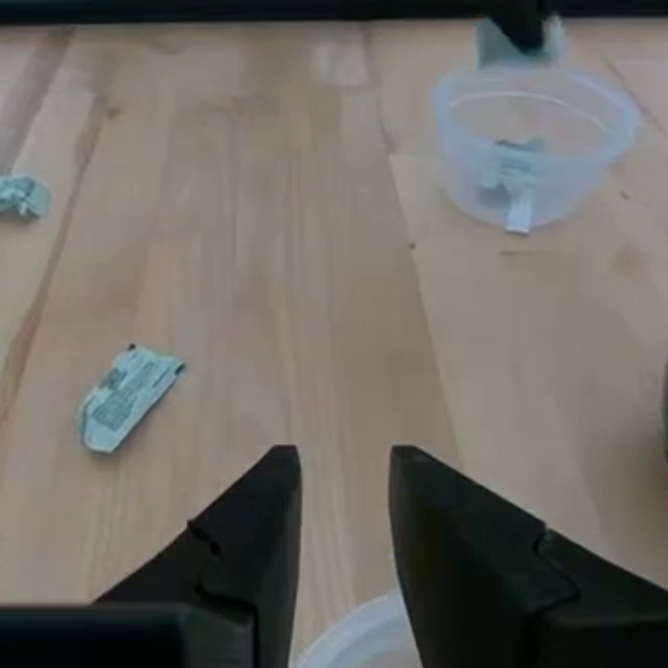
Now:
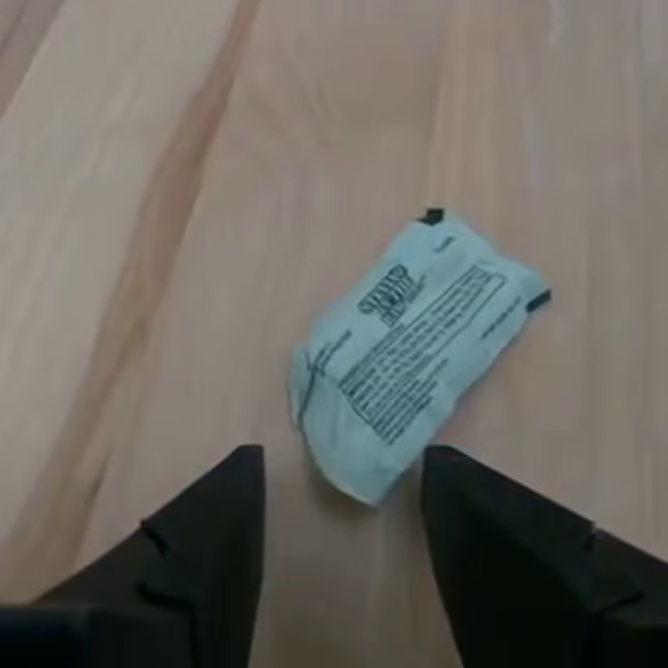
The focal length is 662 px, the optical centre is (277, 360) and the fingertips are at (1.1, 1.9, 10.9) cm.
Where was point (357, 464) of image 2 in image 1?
[102, 439]
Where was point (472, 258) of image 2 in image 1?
[147, 359]
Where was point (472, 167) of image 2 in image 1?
[151, 321]
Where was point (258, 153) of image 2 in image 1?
[56, 336]
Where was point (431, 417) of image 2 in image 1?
[133, 418]
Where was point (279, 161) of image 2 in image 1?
[65, 336]
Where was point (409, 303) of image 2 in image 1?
[120, 381]
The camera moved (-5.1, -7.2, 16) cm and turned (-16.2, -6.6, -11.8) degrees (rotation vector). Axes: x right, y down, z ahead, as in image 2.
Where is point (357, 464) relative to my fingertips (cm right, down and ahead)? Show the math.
Same point in image 1: (102, 439)
Lens distortion: small
Without the rotation = (102, 439) rotated by (16.2, 6.6, 11.8) degrees = (187, 222)
Disparity in y = 222 - 464 = -242 px
Pixels from centre = 222 - 360 = -138 px
Depth = (focal length · move down - pixels from centre · move ahead) / disparity = (662 · (-7.2) - (-138) · 16) / (-242) = (-4766.4 - (-2208)) / (-242) = -2558.4 / (-242) = 10.6 cm
Right of the camera = (x - centre x) · depth / focal length = (357 - 277) · 10.6 / 662 = 1.3 cm
Down from the camera = (y - centre y) · depth / focal length = (464 - 360) · 10.6 / 662 = 1.7 cm
Offset = (right, down, depth) - fingertips = (1.3, 1.7, 10.6) - (1.1, 1.9, 10.9) = (0.2, -0.2, -0.3) cm
Between the fingers? yes
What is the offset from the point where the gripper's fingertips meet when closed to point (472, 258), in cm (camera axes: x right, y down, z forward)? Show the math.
Same point in image 1: (147, 359)
Lens distortion: small
Without the rotation = (147, 359) rotated by (16.2, 6.6, 11.8) degrees = (243, 149)
Disparity in x = 243 - 472 = -229 px
Pixels from centre = 243 - 277 = -34 px
Depth = (focal length · move right - pixels from centre · move ahead) / disparity = (662 · (-5.1) - (-34) · 16) / (-229) = (-3376.2 - (-544)) / (-229) = -2832.2 / (-229) = 12.4 cm
Right of the camera = (x - centre x) · depth / focal length = (472 - 277) · 12.4 / 662 = 3.7 cm
Down from the camera = (y - centre y) · depth / focal length = (258 - 360) · 12.4 / 662 = -1.9 cm
Offset = (right, down, depth) - fingertips = (3.7, -1.9, 12.4) - (1.1, 1.9, 10.9) = (2.6, -3.8, 1.5) cm
Between the fingers? no
